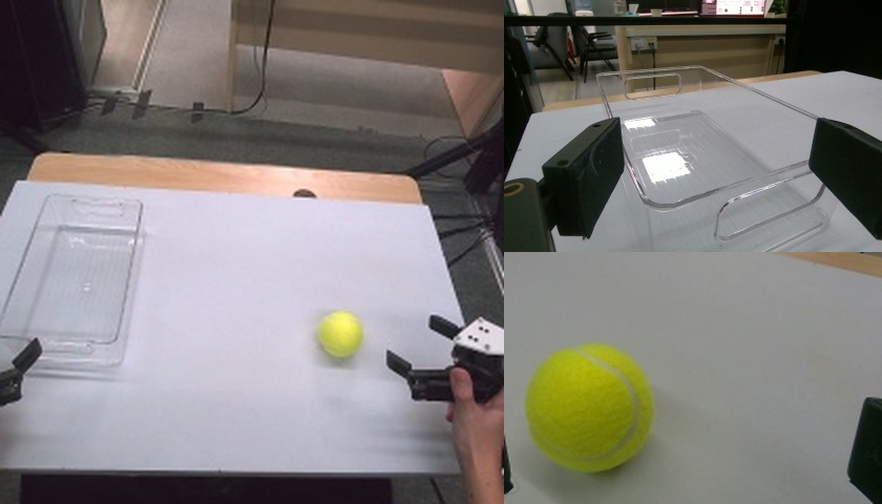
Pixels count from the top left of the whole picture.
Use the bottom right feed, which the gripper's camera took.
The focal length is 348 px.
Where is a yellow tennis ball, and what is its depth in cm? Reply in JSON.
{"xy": [589, 405], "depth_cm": 15.4}
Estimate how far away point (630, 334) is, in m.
0.286
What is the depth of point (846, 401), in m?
0.221
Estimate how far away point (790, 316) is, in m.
0.292
